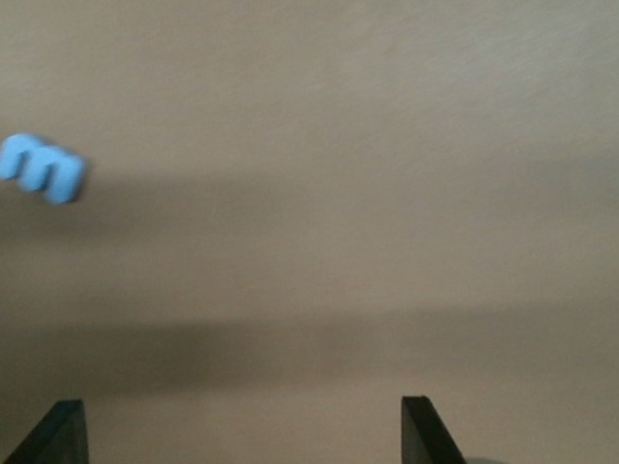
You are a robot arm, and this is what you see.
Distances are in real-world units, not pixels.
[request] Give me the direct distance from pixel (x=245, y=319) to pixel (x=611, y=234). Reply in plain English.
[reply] Best guess: 18.3 centimetres.
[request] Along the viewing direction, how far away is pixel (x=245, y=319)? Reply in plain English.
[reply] About 26.8 centimetres from the camera.
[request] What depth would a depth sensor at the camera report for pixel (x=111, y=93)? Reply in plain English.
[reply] Its depth is about 24.7 centimetres.
